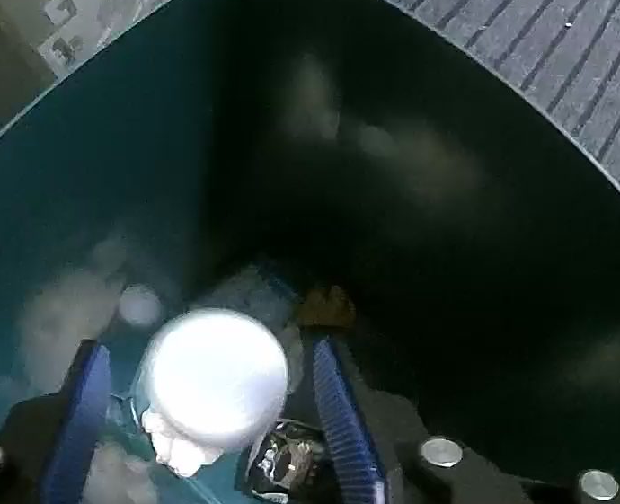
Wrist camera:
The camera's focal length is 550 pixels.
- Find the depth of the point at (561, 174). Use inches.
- ~6.5 in
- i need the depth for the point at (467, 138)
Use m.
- ~0.185 m
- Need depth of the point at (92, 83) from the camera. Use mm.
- ~161 mm
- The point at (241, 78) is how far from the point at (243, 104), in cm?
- ~1.7 cm
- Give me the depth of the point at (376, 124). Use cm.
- ~21.2 cm
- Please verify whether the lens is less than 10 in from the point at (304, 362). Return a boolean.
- false
